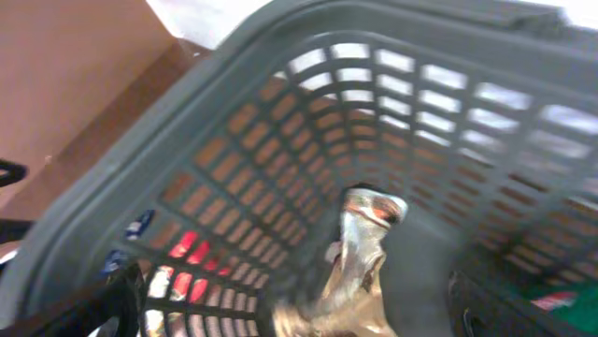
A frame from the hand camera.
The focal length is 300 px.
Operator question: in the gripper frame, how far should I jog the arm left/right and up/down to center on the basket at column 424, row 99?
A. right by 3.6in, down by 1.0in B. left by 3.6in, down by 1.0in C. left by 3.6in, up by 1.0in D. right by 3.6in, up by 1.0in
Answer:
D
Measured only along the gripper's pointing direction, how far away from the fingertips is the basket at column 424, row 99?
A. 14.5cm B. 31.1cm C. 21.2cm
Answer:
A
